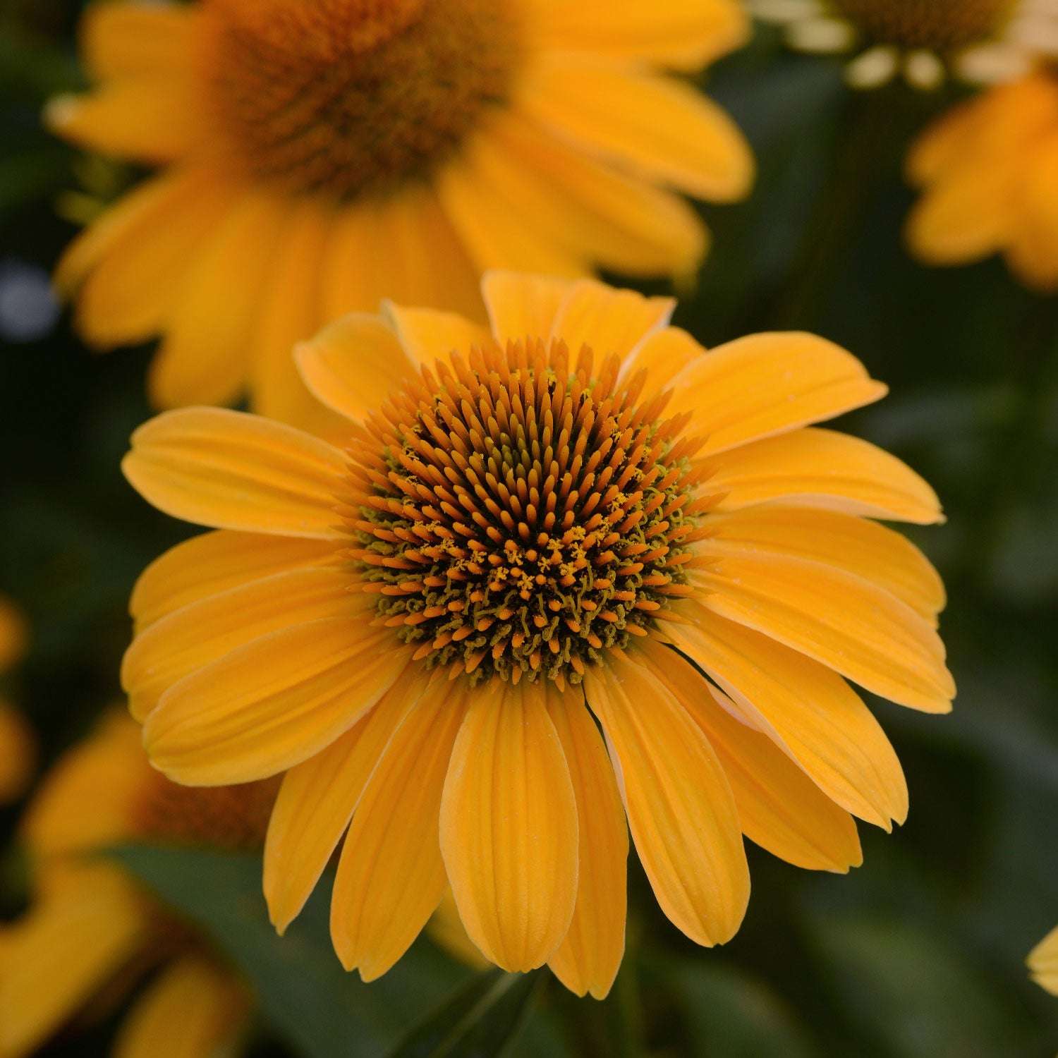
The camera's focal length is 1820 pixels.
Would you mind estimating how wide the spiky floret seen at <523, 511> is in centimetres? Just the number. 3.5
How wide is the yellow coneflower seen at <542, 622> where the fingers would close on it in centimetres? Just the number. 7.9
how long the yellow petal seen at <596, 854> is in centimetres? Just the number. 2.8
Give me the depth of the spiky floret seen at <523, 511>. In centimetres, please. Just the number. 18.1
